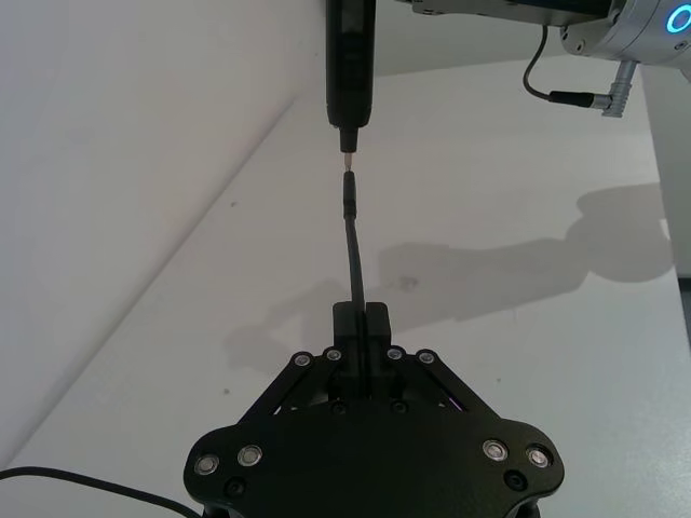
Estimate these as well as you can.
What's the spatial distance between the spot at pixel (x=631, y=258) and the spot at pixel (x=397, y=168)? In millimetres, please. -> 281
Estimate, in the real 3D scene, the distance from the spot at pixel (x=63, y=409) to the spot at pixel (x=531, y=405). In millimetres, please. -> 392
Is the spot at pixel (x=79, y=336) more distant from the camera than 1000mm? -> No.
